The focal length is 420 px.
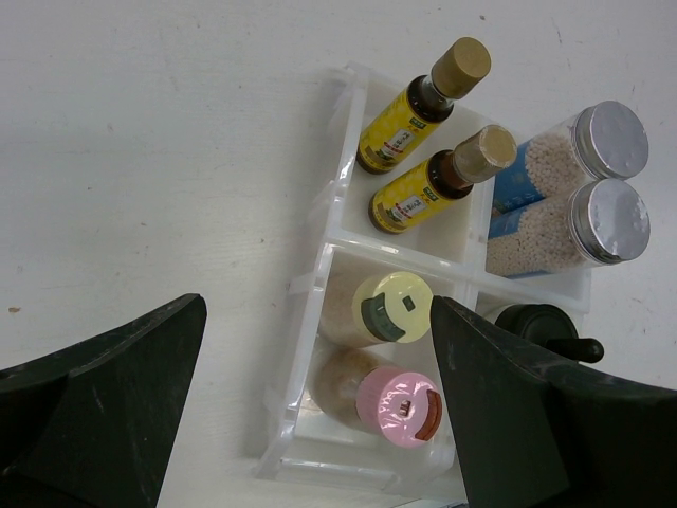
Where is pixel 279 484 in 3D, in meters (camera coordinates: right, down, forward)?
(-0.041, 0.184, 0.335)

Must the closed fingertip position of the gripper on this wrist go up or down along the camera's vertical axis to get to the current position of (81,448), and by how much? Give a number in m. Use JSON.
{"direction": "down", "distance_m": 0.020}

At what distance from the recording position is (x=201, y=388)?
0.326 metres

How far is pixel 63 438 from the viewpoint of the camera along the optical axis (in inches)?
2.92

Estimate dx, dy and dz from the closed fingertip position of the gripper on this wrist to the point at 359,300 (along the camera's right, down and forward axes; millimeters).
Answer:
(24, 11, 128)

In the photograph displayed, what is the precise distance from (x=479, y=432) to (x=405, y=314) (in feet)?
0.551

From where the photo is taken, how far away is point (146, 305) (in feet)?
1.055

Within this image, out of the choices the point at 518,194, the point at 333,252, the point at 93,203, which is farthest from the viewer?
the point at 518,194

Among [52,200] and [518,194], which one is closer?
[52,200]

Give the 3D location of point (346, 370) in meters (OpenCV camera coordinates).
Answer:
(0.013, 0.089, 0.327)

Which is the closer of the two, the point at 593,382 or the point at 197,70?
the point at 593,382

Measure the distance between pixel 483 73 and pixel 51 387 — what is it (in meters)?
0.269

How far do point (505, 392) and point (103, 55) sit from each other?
1.259 feet

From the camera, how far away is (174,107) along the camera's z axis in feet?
1.137

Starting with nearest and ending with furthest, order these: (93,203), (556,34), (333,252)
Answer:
1. (333,252)
2. (93,203)
3. (556,34)

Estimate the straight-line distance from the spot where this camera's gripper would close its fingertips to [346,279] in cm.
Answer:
15.9

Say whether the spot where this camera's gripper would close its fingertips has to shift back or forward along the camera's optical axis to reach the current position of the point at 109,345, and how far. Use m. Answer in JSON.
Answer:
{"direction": "back", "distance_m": 0.054}

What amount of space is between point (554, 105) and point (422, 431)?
416 millimetres

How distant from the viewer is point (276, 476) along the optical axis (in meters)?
0.297

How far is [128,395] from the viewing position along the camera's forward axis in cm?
9.7

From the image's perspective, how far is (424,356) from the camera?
330 millimetres

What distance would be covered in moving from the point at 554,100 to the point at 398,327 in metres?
0.385

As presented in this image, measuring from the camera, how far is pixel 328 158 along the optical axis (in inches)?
15.09

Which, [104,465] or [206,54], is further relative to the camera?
[206,54]

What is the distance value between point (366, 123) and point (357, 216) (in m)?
0.093

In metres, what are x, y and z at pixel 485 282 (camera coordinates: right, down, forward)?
(0.120, 0.019, 0.321)

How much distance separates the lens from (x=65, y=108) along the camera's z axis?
1.051ft
